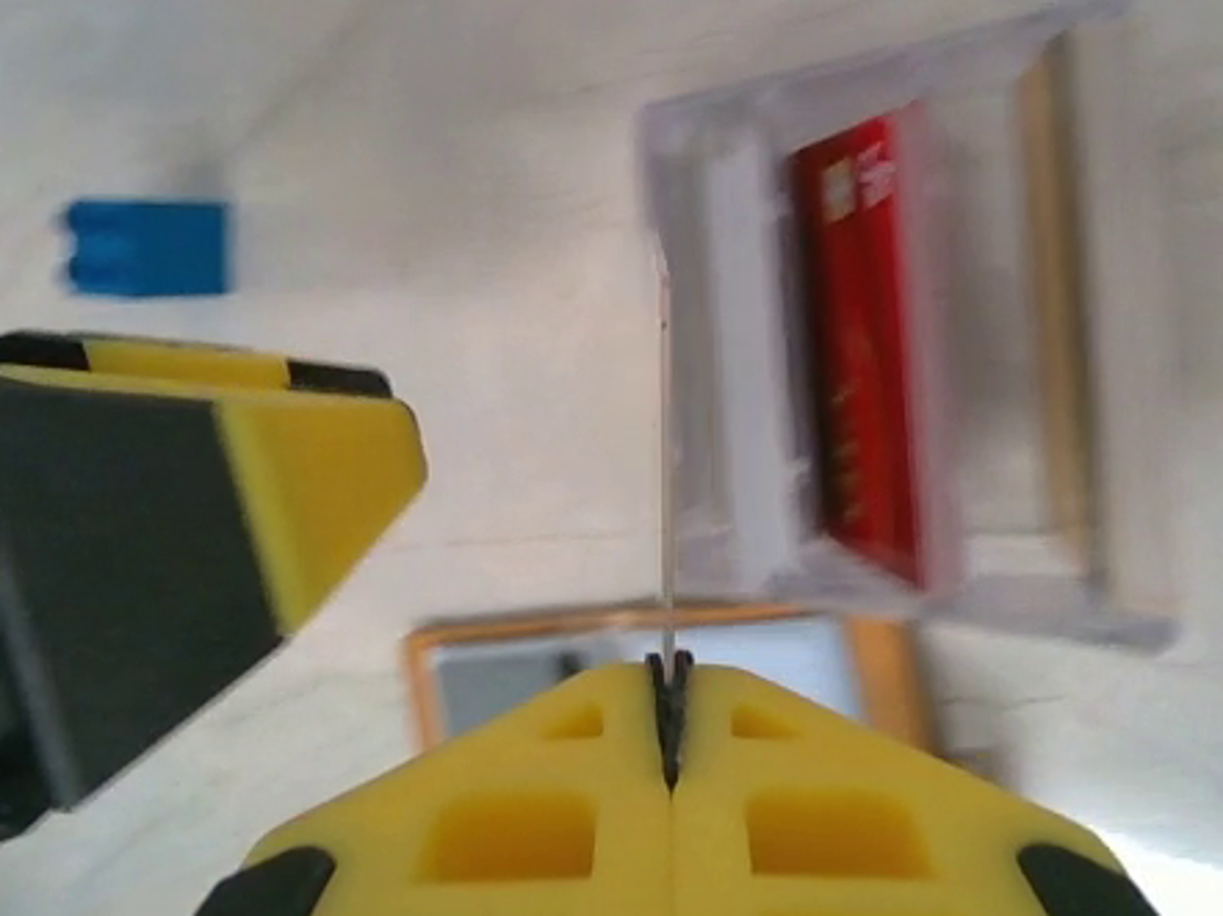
is the red card left or right of the blue cube seen at (145,244) in this picture? Answer in JSON.
Answer: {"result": "right"}
Is the blue cube seen at (145,244) less broad than 1 cm? Answer in JSON.
Answer: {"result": false}
Can you tell whether the blue cube seen at (145,244) is farther from the camera or closer to it than the red card? Answer in JSON.
Answer: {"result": "farther"}
